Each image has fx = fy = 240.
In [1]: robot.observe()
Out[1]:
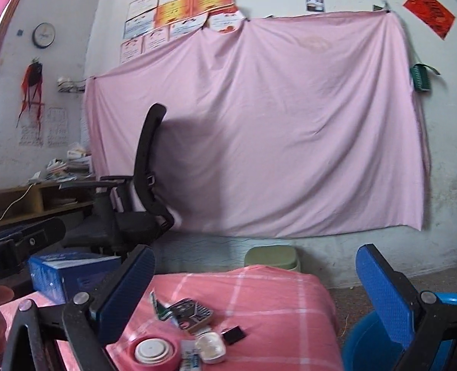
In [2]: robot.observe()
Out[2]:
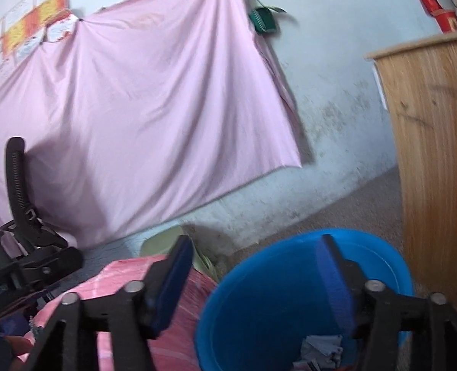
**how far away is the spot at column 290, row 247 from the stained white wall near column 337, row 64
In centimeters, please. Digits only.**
123.3

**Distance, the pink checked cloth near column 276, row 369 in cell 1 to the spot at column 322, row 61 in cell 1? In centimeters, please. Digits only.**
118.5

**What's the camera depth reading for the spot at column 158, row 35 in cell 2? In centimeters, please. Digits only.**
91.7

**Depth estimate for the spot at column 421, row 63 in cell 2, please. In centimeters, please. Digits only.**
30.0

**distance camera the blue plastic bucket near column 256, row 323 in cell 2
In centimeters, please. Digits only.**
33.7

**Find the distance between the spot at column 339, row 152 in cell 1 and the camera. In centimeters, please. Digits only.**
97.2

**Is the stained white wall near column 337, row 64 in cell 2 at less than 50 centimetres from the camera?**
No

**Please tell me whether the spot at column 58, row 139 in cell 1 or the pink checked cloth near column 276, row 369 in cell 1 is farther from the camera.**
spot at column 58, row 139 in cell 1

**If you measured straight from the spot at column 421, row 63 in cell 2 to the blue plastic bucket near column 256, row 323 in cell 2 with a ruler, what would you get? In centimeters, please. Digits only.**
58.7

